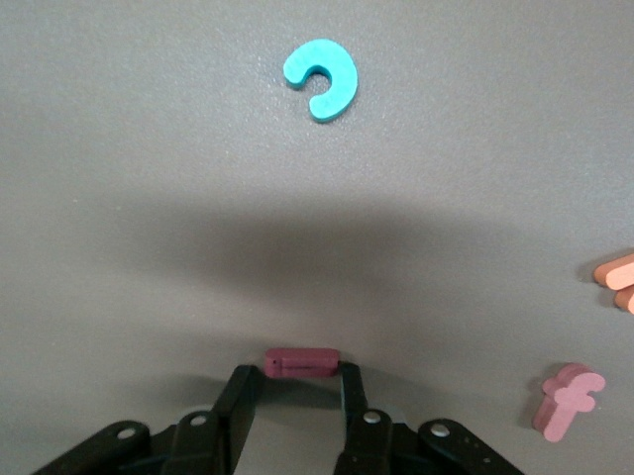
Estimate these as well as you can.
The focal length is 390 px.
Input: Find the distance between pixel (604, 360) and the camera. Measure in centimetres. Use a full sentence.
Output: Pixel (604, 360) is at a depth of 15.6 cm.
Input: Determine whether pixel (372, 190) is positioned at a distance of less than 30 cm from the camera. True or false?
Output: true
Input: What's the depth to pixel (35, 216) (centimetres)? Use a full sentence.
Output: Measured from the camera, pixel (35, 216) is 14.2 cm away.
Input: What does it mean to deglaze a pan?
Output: Loosening browned bits with liquid
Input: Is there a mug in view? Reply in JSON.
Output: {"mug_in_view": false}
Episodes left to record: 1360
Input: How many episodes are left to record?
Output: There are 1360 episodes left to record.
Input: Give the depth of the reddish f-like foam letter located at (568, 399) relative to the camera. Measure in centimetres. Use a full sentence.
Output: As far as I can tell, the reddish f-like foam letter located at (568, 399) is 15.0 cm from the camera.
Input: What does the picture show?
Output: A black gripper holds a small dark pink piece above a grey surface, with turquoise, pink and orange pieces lying around it.
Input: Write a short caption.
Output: A robot gripper among colourful letter-like pieces on a grey surface.
